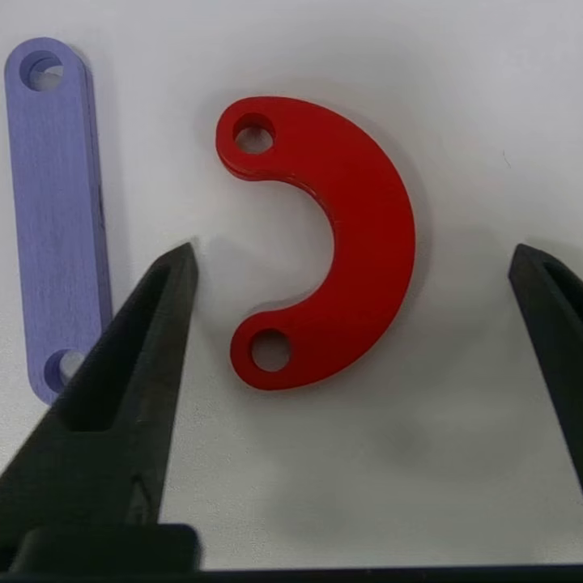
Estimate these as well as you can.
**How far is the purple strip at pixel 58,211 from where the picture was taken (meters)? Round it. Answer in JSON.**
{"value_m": 0.12}

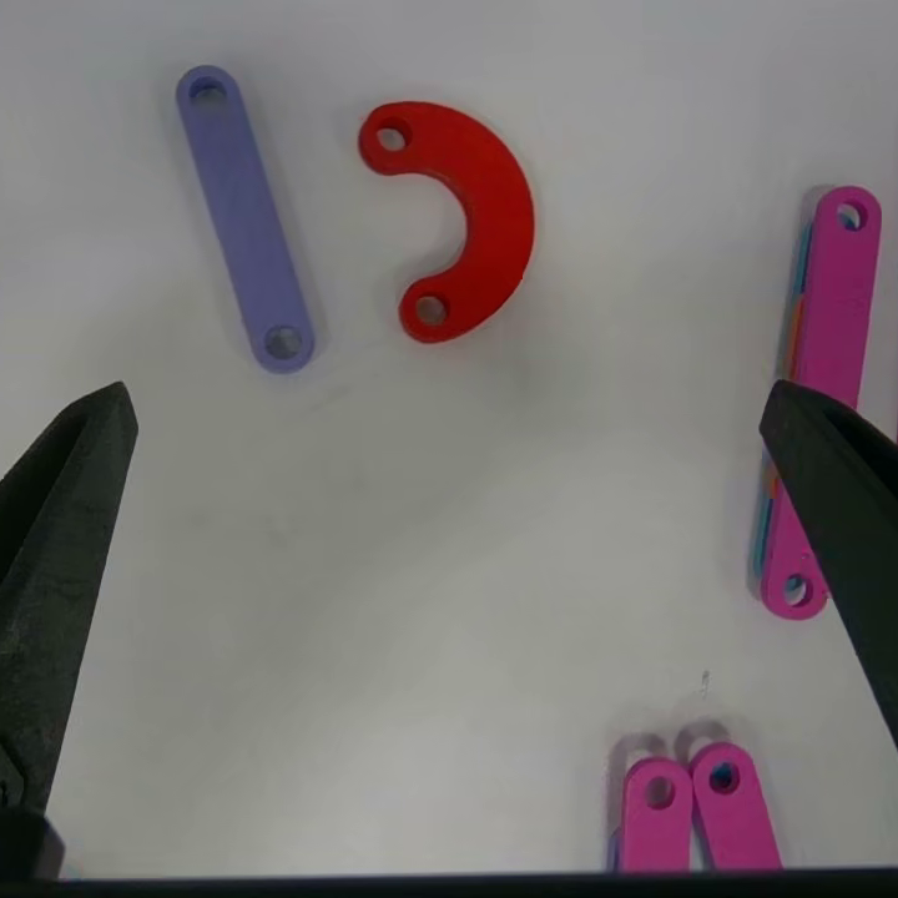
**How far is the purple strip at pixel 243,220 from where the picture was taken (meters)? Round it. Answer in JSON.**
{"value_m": 0.22}

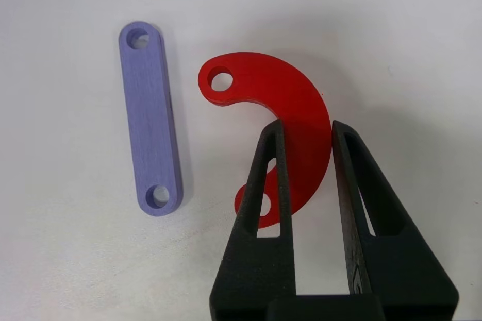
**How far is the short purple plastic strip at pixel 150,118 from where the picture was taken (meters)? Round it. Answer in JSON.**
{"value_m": 0.14}

